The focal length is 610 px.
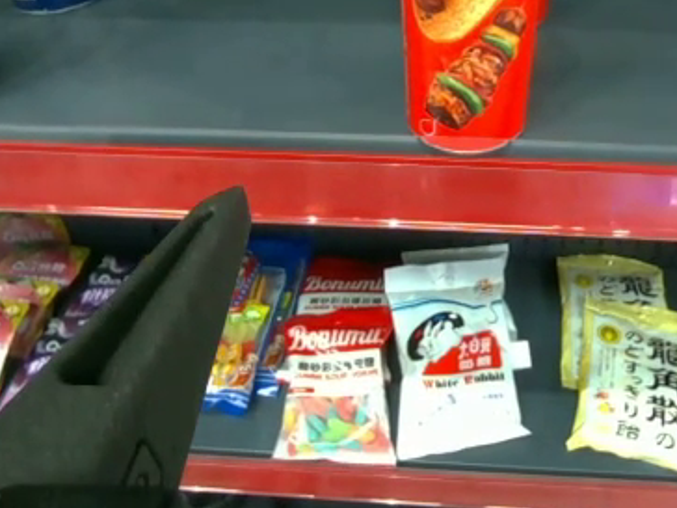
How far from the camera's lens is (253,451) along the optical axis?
669 mm

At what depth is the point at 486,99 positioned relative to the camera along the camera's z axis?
0.287m

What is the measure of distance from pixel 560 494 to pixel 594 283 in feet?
0.830

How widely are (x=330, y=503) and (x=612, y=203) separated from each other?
84.4 cm

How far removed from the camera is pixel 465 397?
0.641m

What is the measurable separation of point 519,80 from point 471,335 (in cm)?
42.5

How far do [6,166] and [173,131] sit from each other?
0.098 metres

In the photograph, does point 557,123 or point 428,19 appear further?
point 557,123

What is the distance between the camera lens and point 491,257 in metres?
0.766

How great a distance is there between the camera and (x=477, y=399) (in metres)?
0.640

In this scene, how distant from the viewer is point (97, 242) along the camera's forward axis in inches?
35.48

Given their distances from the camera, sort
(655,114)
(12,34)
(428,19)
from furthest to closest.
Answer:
(12,34) → (655,114) → (428,19)

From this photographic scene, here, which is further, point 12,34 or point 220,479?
point 220,479

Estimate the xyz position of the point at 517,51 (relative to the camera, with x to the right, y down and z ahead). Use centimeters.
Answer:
(8.4, -9.4, 27.3)

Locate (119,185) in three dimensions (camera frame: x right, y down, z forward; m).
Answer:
(-0.119, -0.038, 0.362)

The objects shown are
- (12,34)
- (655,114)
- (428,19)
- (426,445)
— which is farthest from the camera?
(426,445)

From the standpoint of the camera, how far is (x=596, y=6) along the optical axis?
41.7cm

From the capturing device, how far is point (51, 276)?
33.72 inches

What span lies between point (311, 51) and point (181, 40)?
9.7cm

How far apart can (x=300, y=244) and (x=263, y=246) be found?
4.8 centimetres

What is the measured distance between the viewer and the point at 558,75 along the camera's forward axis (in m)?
0.356

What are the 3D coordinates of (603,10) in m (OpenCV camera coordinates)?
(0.191, -0.176, 0.411)

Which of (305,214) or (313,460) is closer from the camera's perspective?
(305,214)
